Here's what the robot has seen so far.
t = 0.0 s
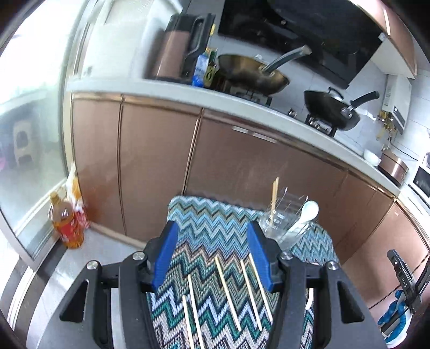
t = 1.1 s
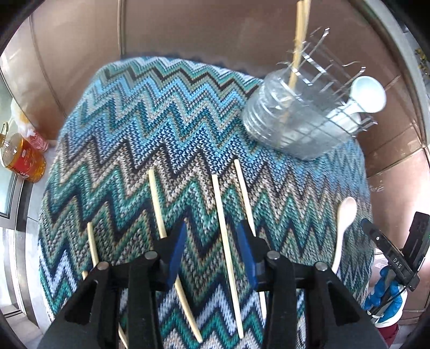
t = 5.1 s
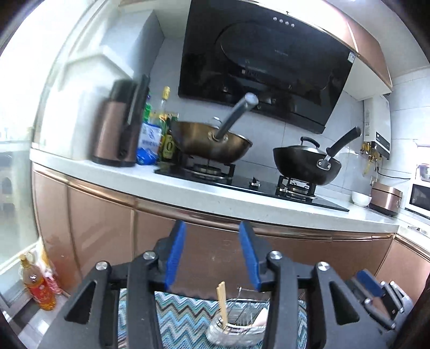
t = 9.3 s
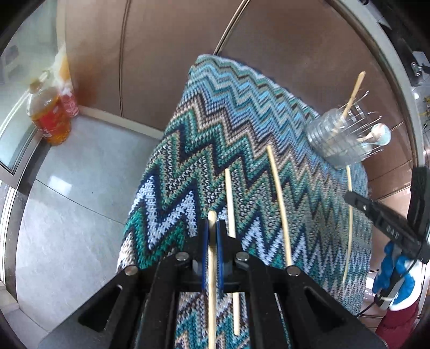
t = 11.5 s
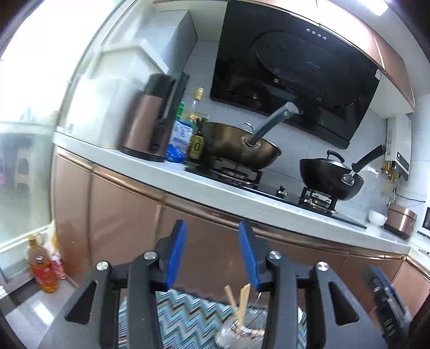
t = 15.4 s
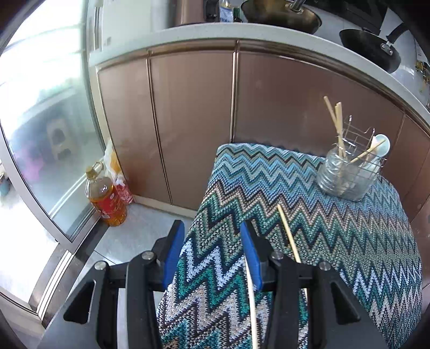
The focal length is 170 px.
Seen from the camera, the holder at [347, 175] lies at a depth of 0.26 m.
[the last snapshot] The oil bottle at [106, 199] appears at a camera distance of 0.65 m.
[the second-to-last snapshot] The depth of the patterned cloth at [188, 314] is 0.33 m.
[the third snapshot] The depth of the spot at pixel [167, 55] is 0.83 m.
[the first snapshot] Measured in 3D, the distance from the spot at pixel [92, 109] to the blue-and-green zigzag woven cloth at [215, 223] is 0.58 m.
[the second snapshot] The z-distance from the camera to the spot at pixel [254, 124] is 0.19 m.
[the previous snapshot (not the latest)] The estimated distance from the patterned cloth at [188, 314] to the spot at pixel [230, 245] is 0.23 m.
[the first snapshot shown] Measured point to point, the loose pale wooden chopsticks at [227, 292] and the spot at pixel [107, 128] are 0.61 m apart.
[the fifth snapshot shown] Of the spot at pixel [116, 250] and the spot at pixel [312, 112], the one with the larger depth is the spot at pixel [312, 112].
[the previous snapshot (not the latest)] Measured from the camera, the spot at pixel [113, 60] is 0.37 m away.
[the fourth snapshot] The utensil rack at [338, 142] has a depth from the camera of 0.24 m.
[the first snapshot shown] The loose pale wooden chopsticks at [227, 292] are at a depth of 0.30 m.
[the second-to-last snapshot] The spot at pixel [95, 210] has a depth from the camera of 0.42 m.
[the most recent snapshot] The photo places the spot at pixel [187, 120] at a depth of 0.48 m.
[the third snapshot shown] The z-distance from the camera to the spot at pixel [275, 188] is 0.60 m.
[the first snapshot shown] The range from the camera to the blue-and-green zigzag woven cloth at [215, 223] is 0.49 m.
